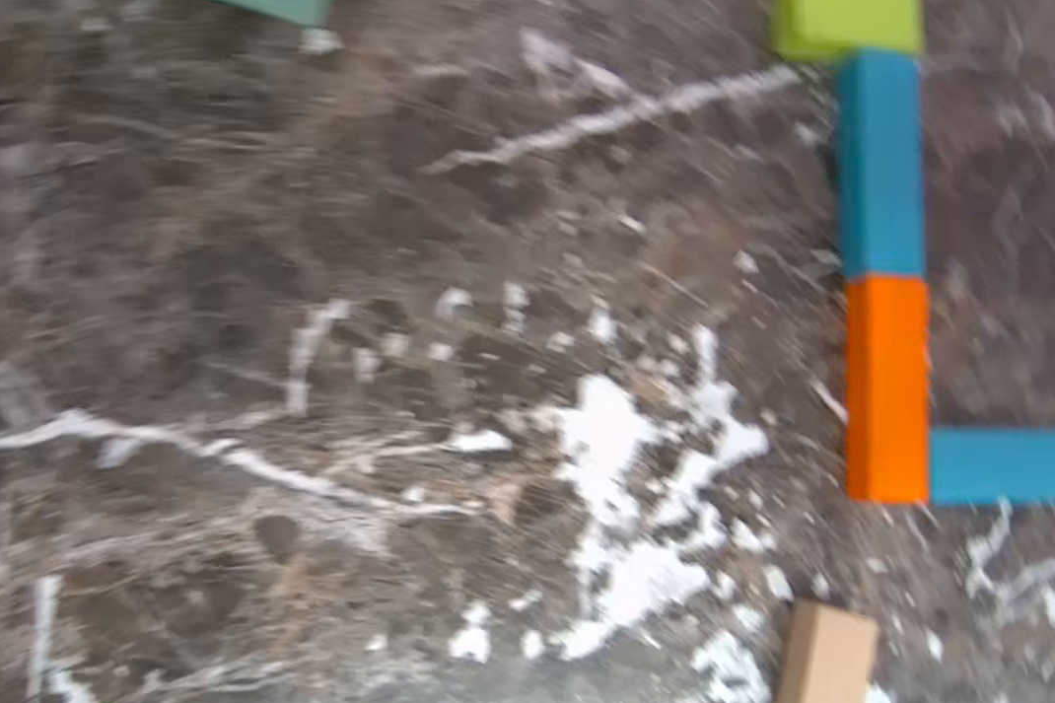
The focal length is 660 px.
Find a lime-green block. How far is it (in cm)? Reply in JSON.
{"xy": [848, 12], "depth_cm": 27.7}
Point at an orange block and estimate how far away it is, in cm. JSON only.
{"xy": [885, 387], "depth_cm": 27.8}
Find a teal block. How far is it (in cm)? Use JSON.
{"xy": [881, 163], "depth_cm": 27.9}
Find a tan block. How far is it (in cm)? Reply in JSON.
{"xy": [820, 702], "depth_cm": 26.7}
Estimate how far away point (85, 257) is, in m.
0.225
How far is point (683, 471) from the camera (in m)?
0.272
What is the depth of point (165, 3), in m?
0.233
